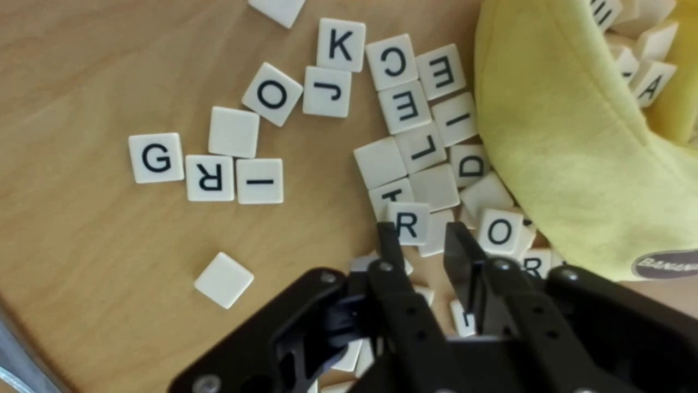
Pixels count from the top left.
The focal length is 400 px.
(1) If the photo were rotated a quarter turn counterclockwise, would the banana purse end up nearer the bottom or top? Answer in JSON.
Solution: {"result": "top"}
(2) Counting items across the picture from one side, which side, right or left, should you count from for the lone blank tile seen at x=224, y=279 to be counted before the banana purse? Answer in JSON.
Solution: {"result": "left"}
(3) To move the lone blank tile seen at x=224, y=279 off the picture by the shortest route, should it be slid left or right? Answer in JSON.
Solution: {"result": "left"}
